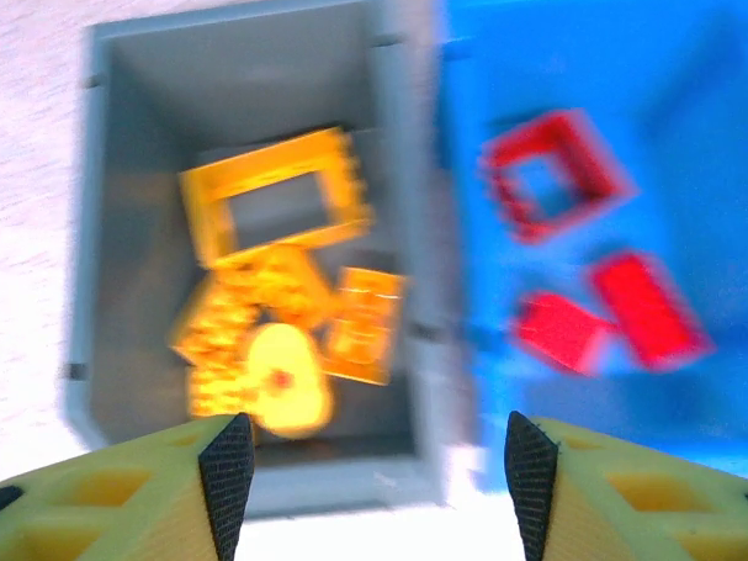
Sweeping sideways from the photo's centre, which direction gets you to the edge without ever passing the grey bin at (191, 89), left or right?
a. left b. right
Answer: b. right
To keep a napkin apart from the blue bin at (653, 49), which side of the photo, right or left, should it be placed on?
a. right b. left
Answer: b. left
